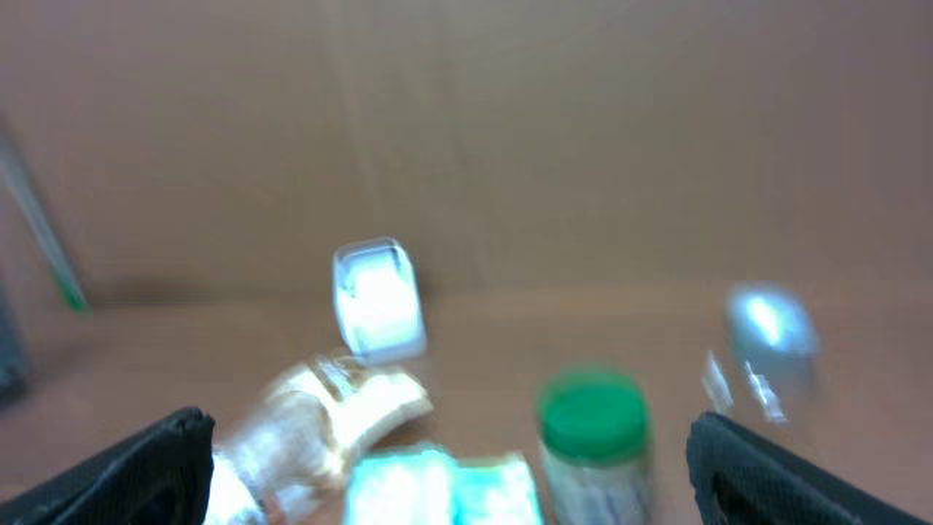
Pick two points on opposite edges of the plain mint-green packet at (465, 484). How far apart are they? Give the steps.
True size ~ 12.8 cm
Endpoints: (350, 484), (534, 484)
Size in pixels = 534 - 350 = 184 px
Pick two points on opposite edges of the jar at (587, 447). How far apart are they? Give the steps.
True size ~ 6.0 cm
Endpoints: (541, 450), (649, 445)
Size in pixels = sqrt((649 - 541)**2 + (450 - 445)**2) = 108 px
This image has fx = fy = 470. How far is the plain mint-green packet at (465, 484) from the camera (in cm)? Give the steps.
Depth = focal length * true size / size in pixels = 470 * 12.8 / 184 = 32.7 cm
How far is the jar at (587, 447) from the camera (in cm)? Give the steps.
Depth = focal length * true size / size in pixels = 470 * 6.0 / 108 = 26.1 cm
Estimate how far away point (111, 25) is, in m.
0.671
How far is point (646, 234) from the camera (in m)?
0.576
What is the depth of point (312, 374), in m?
0.428
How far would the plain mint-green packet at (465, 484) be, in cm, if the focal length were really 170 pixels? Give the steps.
Depth = focal length * true size / size in pixels = 170 * 12.8 / 184 = 11.8 cm
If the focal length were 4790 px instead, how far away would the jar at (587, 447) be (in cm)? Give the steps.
Depth = focal length * true size / size in pixels = 4790 * 6.0 / 108 = 266.1 cm
